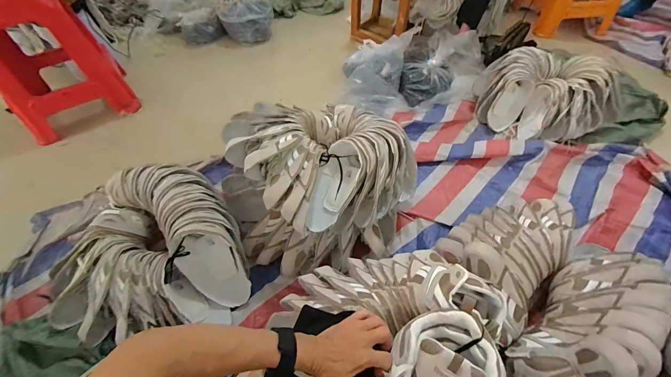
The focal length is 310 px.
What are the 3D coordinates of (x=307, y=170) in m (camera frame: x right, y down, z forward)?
(-0.070, -0.044, 0.763)

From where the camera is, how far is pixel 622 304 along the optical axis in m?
0.638

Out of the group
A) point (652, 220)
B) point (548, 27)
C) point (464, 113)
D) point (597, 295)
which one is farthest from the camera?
point (548, 27)

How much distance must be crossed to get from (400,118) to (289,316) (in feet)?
2.808

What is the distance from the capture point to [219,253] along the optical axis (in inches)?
32.53

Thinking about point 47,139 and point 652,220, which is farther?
point 47,139

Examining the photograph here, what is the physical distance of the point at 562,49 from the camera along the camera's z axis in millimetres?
1406

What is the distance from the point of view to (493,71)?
46.98 inches

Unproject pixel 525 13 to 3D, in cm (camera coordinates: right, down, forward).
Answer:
(99.4, -91.3, 160.7)

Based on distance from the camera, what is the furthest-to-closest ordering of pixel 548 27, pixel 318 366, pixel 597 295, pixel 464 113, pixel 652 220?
pixel 548 27 > pixel 464 113 > pixel 652 220 > pixel 597 295 > pixel 318 366

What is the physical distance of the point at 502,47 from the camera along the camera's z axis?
1.359 meters

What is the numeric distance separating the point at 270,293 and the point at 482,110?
40.07 inches

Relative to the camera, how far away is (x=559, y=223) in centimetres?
82.1

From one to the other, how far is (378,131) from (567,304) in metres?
0.592

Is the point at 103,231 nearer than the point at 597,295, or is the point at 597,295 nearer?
the point at 597,295

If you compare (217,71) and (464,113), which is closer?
(464,113)

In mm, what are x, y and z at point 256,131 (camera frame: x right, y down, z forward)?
(-222, -162, 868)

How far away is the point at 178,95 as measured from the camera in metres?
1.483

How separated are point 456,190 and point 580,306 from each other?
1.487ft

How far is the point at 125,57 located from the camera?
5.406ft

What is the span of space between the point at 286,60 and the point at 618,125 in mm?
1356

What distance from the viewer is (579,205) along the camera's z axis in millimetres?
969

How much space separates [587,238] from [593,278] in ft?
0.862
